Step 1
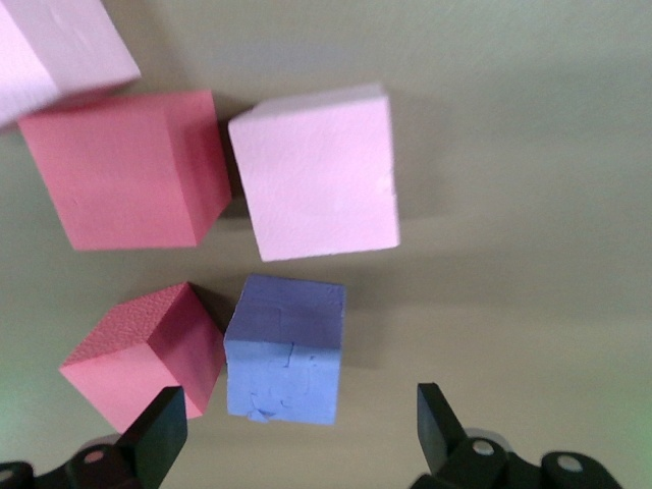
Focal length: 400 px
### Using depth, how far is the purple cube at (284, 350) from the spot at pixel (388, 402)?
0.13 m

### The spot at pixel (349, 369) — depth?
0.28 m

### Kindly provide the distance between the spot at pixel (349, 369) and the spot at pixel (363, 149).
0.18 m

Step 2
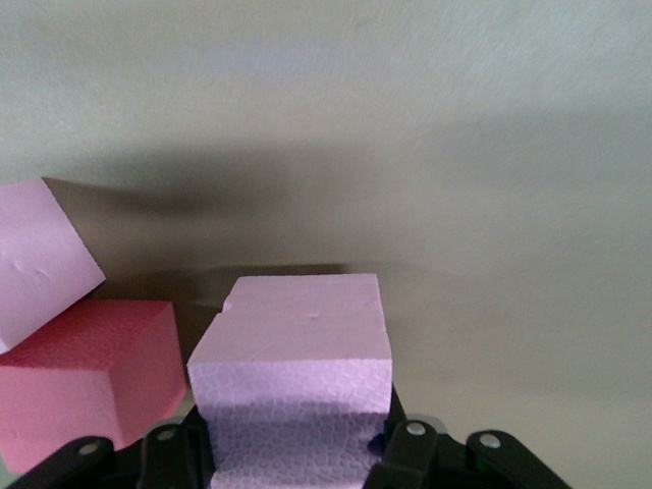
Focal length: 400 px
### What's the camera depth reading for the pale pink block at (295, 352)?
0.12 m

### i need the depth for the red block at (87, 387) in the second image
0.15 m

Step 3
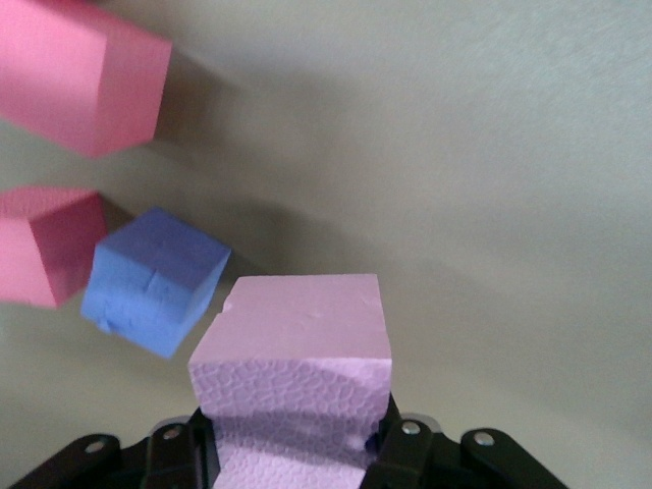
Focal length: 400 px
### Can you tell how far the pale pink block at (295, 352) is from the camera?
0.11 m

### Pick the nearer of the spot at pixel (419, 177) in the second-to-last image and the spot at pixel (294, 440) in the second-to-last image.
The spot at pixel (294, 440) in the second-to-last image

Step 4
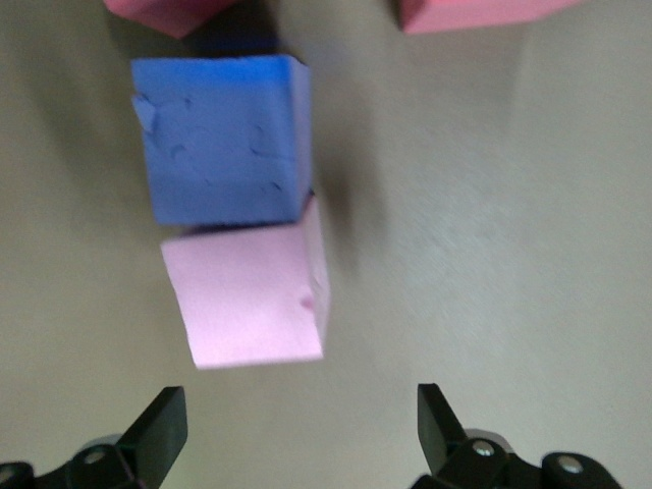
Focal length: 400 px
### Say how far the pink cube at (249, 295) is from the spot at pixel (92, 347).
0.15 m

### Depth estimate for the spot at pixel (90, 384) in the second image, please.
0.15 m

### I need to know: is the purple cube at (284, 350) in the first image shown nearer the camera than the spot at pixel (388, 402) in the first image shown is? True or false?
True

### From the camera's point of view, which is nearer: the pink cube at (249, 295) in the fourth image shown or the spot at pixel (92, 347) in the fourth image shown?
The pink cube at (249, 295) in the fourth image shown

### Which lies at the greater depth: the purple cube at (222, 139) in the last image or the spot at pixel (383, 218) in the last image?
The spot at pixel (383, 218) in the last image

